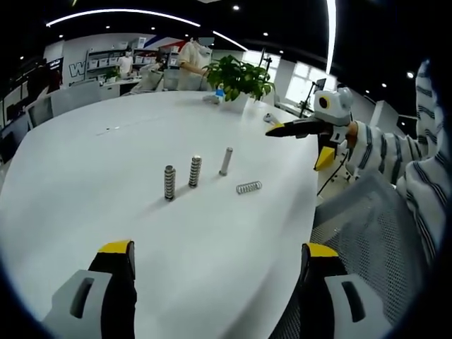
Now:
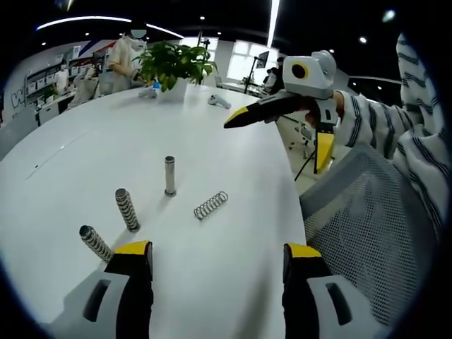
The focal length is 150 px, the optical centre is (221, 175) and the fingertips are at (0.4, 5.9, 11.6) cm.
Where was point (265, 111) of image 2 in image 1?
[297, 129]
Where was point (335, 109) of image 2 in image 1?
[345, 134]
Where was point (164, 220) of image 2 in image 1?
[214, 188]
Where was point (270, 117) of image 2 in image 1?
[300, 134]
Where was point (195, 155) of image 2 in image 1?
[245, 155]
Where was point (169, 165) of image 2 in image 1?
[228, 154]
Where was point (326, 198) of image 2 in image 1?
[336, 211]
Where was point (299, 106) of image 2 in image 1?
[322, 130]
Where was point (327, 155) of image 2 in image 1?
[324, 160]
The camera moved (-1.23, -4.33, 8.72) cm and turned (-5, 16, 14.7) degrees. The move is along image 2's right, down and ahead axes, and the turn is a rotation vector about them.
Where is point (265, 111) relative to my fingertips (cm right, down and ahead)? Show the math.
Match in image 1: (297, 129)
Lens distortion: too large to triangulate
Depth by eye ≈ 21.8 cm
Right of the camera ≈ 7.1 cm
Down from the camera ≈ -10.3 cm
From the fingertips = (right, down, depth) − fingertips = (7.1, -10.3, 21.8) − (0.4, 5.9, 11.6) = (6.7, -16.2, 10.2) cm
Between the fingers? no
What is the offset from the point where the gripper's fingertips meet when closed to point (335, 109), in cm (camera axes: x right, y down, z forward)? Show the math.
Match in image 1: (345, 134)
Lens distortion: too large to triangulate
Depth by eye ≈ 14.5 cm
Right of the camera ≈ 15.5 cm
Down from the camera ≈ -9.0 cm
From the fingertips = (right, down, depth) − fingertips = (15.5, -9.0, 14.5) − (0.4, 5.9, 11.6) = (15.1, -14.9, 2.9) cm
Between the fingers? no
